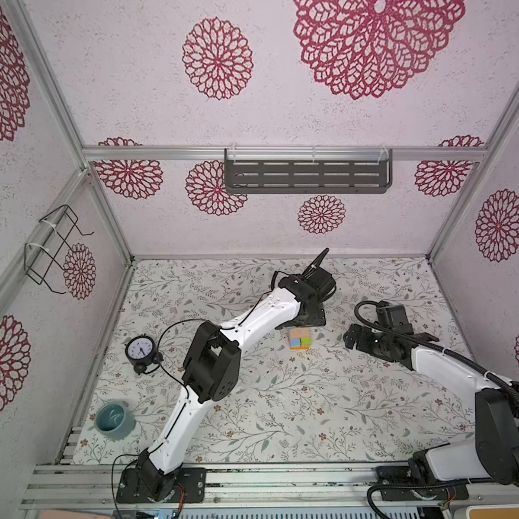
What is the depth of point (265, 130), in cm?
91.4
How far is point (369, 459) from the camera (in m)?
0.80
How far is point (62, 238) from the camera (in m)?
0.82
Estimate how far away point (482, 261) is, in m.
1.02
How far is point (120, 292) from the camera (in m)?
1.19
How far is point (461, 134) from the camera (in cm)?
92.8
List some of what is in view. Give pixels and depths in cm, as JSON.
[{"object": "teal ceramic cup", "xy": [112, 418], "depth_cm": 84.2}]
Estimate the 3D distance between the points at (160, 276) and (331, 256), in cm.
65.7
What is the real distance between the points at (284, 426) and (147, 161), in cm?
86.7
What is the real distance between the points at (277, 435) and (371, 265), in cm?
70.7
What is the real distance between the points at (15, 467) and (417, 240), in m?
1.39
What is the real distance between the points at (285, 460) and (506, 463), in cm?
48.8
